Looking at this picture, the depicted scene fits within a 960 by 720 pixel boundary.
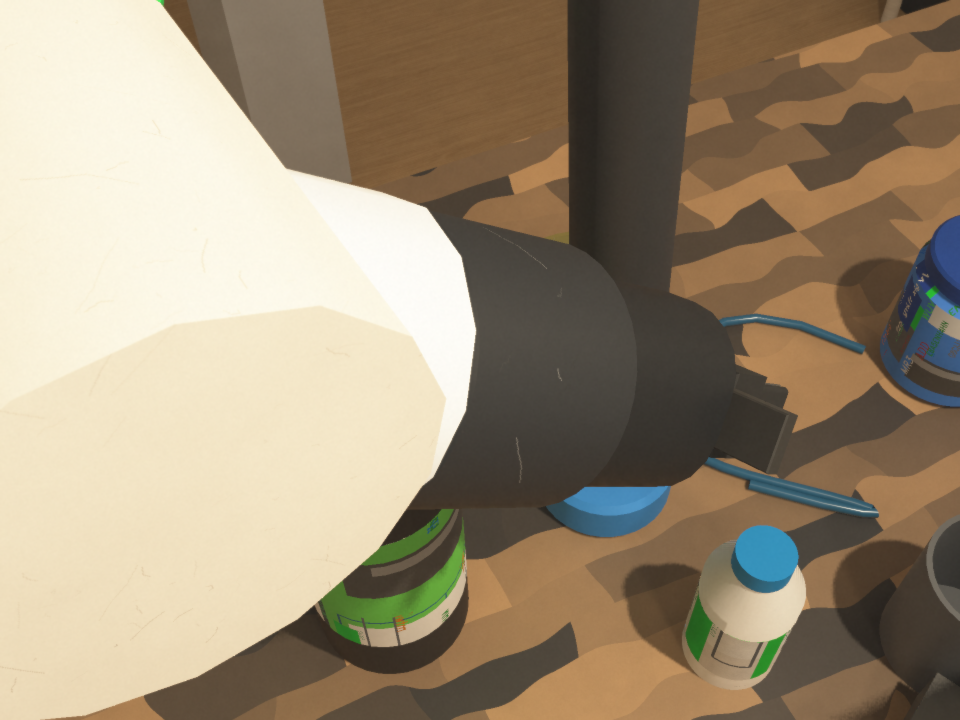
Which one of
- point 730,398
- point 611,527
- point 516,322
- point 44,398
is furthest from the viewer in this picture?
point 611,527

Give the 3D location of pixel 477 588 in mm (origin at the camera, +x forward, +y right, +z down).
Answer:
(639, -1, 135)

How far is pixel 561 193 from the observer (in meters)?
0.83

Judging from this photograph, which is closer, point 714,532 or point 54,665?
point 54,665

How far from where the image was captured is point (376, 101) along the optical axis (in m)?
2.09

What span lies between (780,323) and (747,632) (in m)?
0.28

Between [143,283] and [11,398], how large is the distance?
2.3cm

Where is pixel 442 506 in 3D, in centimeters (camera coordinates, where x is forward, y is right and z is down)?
(26.2, -0.9, 3.6)

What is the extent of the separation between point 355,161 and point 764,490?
1.46 meters

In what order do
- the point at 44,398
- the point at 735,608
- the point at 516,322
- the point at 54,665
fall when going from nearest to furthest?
the point at 44,398
the point at 54,665
the point at 516,322
the point at 735,608

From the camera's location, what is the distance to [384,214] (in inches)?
9.08

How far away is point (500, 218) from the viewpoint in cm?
81.9

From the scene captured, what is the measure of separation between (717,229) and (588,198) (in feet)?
1.22

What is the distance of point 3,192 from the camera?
161mm

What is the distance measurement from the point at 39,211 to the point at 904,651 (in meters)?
0.55

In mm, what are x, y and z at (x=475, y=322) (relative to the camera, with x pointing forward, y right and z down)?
(235, -1, -8)

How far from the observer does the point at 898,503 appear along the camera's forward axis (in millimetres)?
666

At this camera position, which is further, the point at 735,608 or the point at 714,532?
the point at 714,532

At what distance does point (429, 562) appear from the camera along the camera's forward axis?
1.705 feet

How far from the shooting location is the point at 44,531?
16.0 centimetres

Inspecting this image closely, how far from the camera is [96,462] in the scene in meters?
0.15

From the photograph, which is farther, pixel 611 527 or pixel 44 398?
pixel 611 527

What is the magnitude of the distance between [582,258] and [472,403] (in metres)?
0.07
